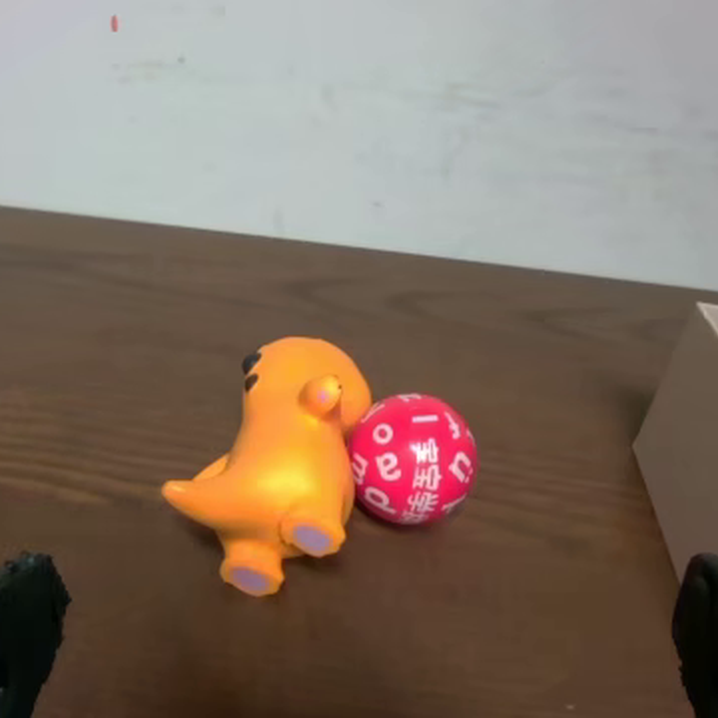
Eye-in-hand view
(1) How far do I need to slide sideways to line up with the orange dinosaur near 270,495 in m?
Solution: Roughly 0.03 m left.
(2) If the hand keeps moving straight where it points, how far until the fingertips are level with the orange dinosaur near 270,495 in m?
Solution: Around 0.13 m to go.
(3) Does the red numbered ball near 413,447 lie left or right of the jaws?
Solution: For the red numbered ball near 413,447, it's right.
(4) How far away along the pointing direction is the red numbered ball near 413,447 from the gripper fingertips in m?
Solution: 0.17 m ahead.
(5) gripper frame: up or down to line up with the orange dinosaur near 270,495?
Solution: Go down.
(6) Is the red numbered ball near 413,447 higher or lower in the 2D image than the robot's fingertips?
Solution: In the 2D image, the red numbered ball near 413,447 appears higher than the robot's fingertips.
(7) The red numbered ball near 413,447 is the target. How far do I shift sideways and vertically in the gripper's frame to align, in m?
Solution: Go 0.02 m right and 0.09 m down.
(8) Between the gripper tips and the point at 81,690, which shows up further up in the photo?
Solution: In the photo, the gripper tips appear further up.
